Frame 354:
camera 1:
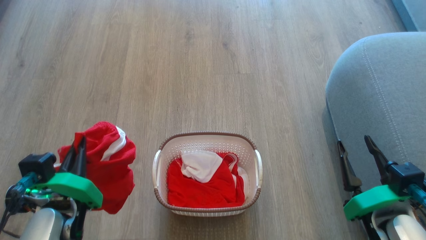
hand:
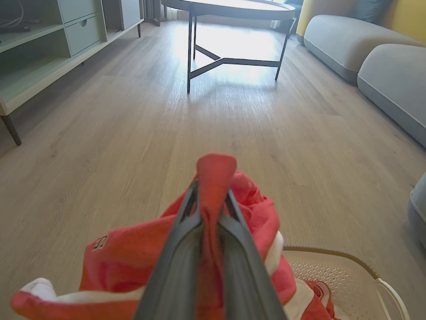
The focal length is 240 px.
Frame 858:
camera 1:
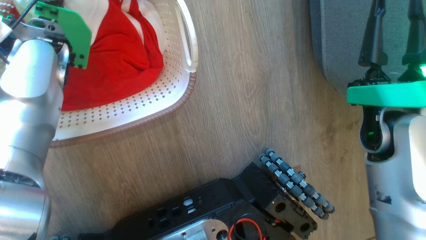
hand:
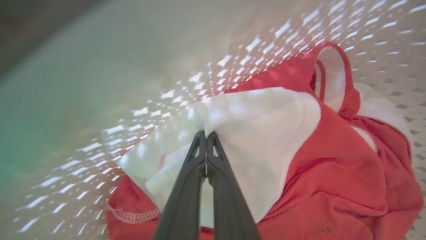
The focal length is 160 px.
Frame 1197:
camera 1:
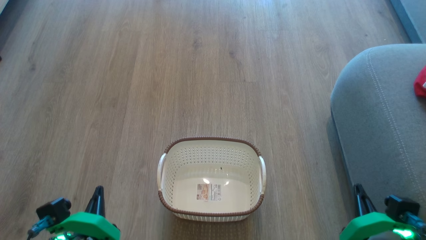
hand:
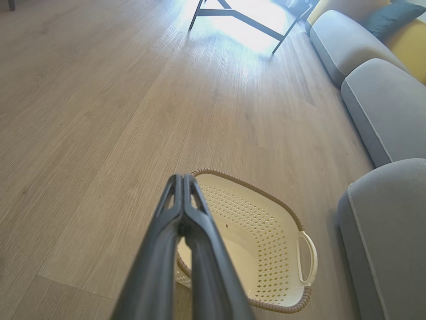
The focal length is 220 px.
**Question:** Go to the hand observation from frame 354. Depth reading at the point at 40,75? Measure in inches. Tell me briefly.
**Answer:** Somewhere near 40.4 in.

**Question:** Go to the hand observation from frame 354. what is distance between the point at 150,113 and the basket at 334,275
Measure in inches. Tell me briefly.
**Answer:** roughly 40.9 in

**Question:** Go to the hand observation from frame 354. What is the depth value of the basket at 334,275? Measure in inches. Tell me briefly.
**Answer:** Roughly 20.3 in.

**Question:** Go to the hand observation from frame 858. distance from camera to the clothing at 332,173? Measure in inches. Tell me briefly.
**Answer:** The clothing at 332,173 sits about 5.1 in away.

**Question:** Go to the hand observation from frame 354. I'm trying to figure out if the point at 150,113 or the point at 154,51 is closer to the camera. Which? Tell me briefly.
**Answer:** The closer one is the point at 150,113.

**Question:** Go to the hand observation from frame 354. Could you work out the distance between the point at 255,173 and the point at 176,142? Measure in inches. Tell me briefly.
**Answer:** The distance is about 14.5 in.

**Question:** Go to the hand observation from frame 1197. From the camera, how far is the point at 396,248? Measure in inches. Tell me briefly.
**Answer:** It's 22.4 in away.

